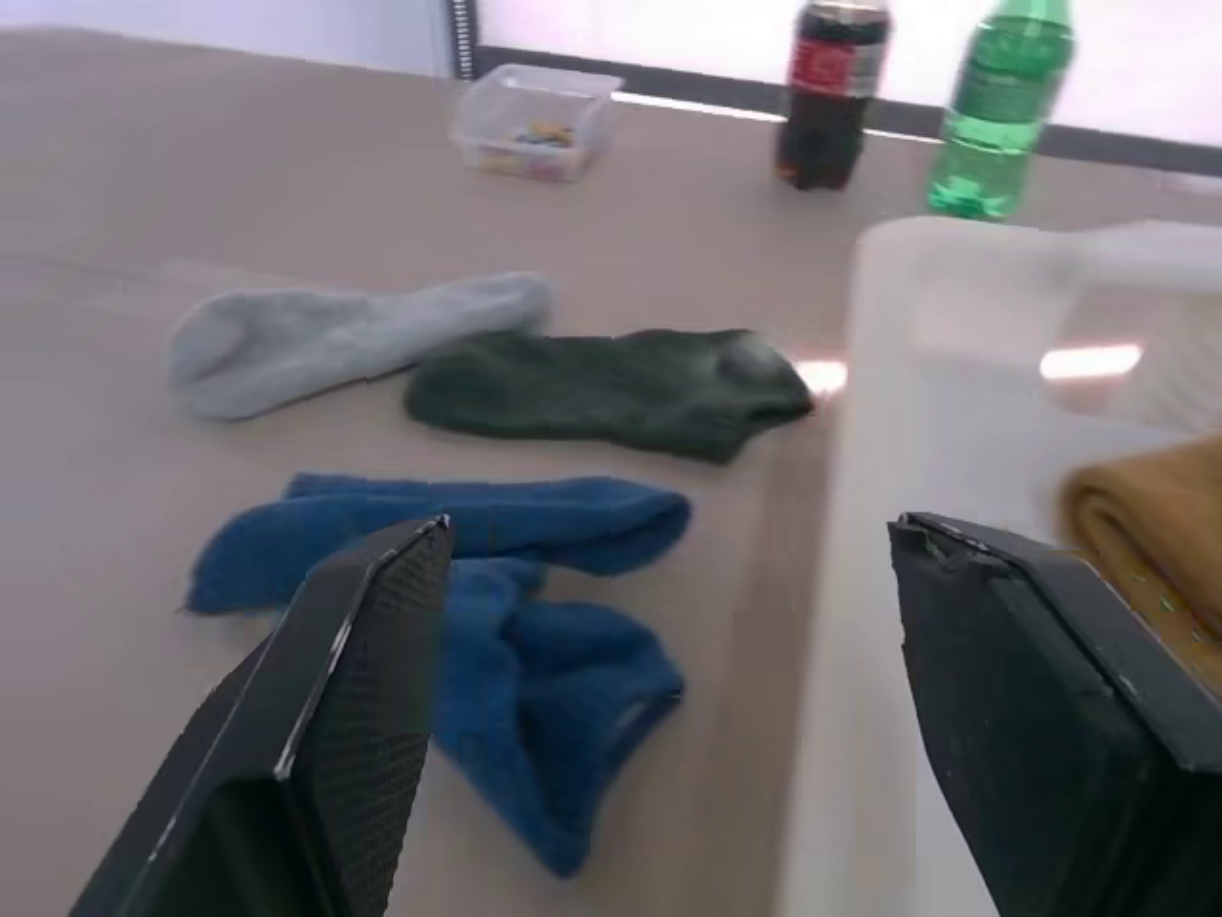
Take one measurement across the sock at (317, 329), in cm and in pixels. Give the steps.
Actual size ≈ 15.9 cm
Edge pixels: (168, 377), (490, 275)
Apparent size = sqrt((490 - 168)^2 + (377 - 275)^2) = 338 px
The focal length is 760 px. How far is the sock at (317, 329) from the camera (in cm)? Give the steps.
Distance from the camera = focal length * actual size / apparent size = 760 * 15.9 / 338 = 35.8 cm
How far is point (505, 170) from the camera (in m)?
0.56
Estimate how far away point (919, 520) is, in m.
0.10
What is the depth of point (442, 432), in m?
0.34
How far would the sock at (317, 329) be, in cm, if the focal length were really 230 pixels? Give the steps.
Distance from the camera = focal length * actual size / apparent size = 230 * 15.9 / 338 = 10.8 cm
